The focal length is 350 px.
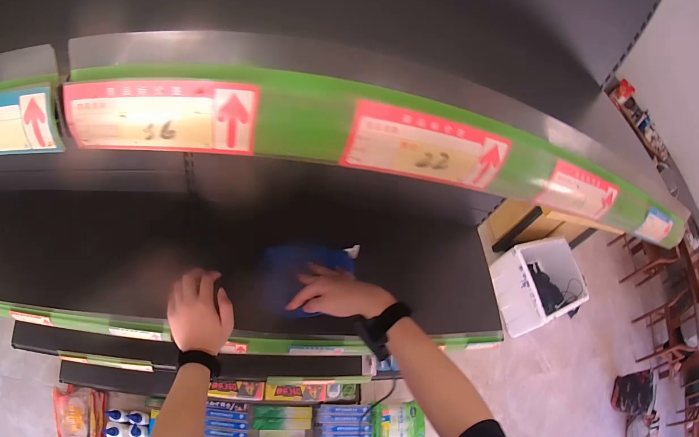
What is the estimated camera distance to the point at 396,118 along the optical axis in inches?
6.15

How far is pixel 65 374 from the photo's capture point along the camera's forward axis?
862 mm

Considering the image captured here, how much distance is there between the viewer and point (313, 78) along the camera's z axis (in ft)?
0.449

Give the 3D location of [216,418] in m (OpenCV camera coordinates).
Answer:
(-0.469, 0.743, 1.072)

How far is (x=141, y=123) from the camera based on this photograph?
0.131 m

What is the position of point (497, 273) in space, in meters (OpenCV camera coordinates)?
(0.821, 0.275, 1.772)

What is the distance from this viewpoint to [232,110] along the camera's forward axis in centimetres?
13.9

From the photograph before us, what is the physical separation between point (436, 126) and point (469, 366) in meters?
1.709

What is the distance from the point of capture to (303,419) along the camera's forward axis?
1149 millimetres

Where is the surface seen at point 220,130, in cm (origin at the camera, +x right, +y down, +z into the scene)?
(-5.5, -4.0, 14.5)

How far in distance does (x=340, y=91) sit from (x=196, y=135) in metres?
0.067

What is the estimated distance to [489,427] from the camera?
0.315m

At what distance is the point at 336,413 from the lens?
1.129 m

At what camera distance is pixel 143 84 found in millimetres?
121
